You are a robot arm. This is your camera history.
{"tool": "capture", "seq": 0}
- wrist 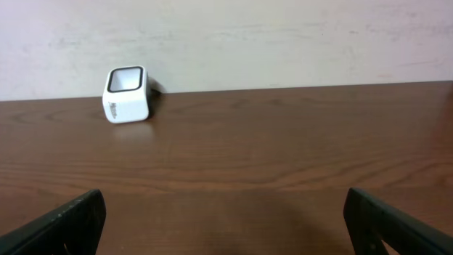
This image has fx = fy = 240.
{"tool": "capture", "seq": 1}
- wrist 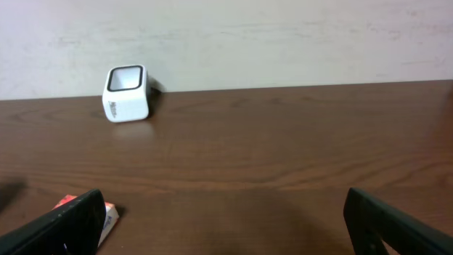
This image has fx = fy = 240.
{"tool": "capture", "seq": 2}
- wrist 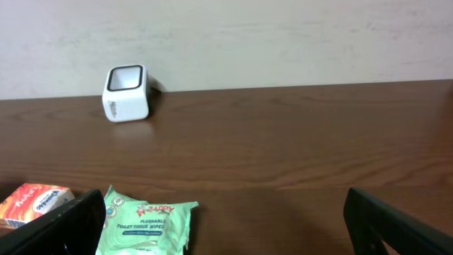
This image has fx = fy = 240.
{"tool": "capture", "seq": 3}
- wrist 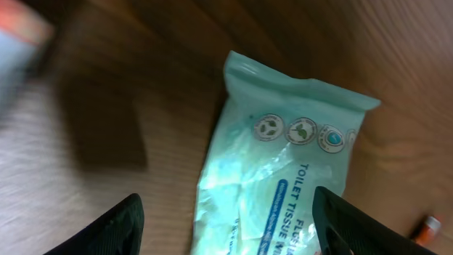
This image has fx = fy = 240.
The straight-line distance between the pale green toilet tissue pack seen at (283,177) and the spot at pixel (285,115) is 3.3 centimeters.
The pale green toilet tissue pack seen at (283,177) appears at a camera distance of 12.2 centimeters.
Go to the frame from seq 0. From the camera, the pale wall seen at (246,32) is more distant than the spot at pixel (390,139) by 14.2 centimeters.
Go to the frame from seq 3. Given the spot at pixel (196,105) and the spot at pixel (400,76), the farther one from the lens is the spot at pixel (400,76).
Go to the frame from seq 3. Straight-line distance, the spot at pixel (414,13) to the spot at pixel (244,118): 17.5 centimeters.
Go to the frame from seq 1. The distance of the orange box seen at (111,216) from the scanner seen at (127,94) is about 41.5 centimeters.
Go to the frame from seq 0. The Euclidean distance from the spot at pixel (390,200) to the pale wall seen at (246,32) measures 42.1 centimeters.
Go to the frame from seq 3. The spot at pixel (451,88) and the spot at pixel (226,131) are 31.0 centimeters apart.
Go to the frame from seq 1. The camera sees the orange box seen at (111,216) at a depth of 9.1 centimeters.
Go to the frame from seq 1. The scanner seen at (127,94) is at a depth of 46.4 centimeters.
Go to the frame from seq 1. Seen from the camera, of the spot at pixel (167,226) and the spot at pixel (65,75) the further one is the spot at pixel (65,75).
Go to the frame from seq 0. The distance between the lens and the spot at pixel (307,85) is 59.9 centimeters.
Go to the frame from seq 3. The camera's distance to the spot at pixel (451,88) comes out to 27.9 centimeters.
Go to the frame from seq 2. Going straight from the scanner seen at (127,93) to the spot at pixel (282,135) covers 31.2 centimeters.
